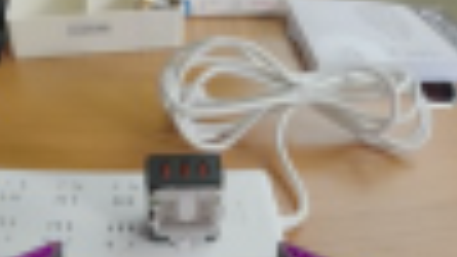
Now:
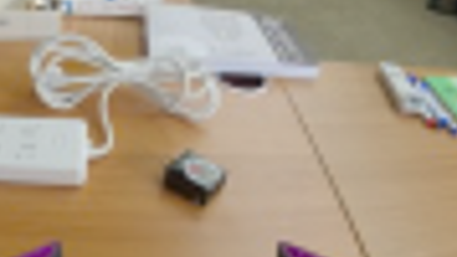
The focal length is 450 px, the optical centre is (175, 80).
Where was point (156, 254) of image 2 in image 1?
out of view
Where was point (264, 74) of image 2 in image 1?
[453, 79]
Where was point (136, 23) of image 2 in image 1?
[276, 22]
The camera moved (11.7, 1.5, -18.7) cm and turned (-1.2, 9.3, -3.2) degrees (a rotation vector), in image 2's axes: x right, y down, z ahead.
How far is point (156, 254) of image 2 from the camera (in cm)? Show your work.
Same point in image 1: out of view, so can't triangulate
Depth by eye ≈ 41.3 cm
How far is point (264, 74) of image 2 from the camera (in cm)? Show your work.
Same point in image 1: (453, 79)
Lens distortion: too large to triangulate
Depth by eye ≈ 71.6 cm
